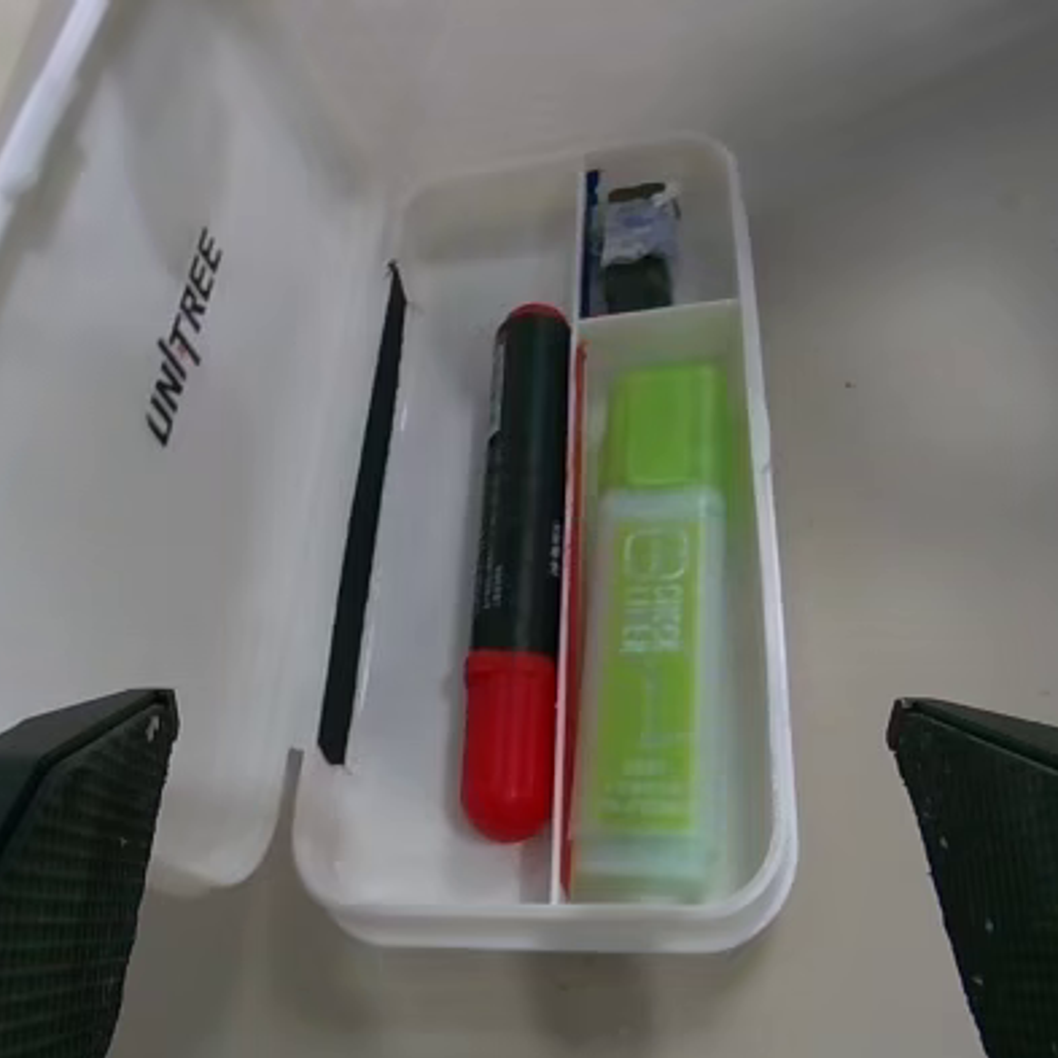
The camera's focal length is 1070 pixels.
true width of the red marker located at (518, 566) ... 0.7 inches.
